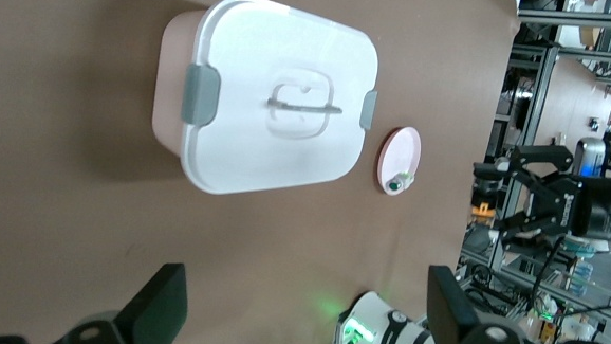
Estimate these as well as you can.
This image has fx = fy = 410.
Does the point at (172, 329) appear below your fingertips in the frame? Yes.
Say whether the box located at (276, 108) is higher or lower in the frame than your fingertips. The box located at (276, 108) is higher in the frame.
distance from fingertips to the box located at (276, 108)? 15.1in from the fingertips.
